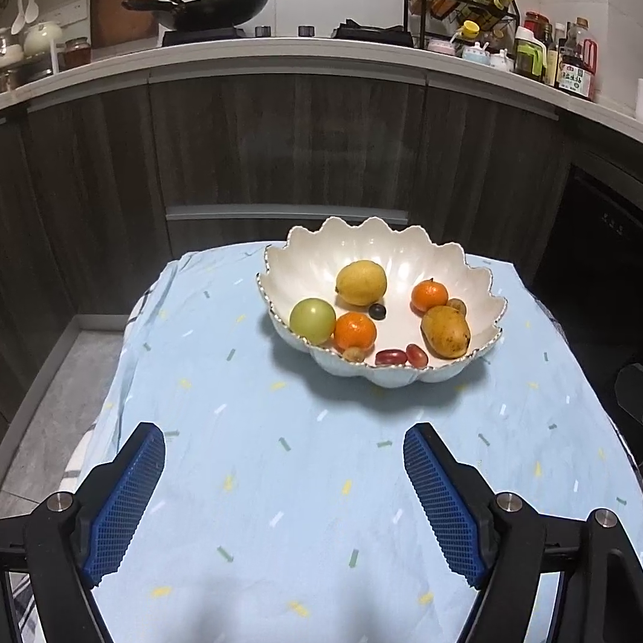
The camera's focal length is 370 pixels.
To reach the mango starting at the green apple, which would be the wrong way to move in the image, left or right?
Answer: Left
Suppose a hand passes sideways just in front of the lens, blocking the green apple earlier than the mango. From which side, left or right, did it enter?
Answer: Left
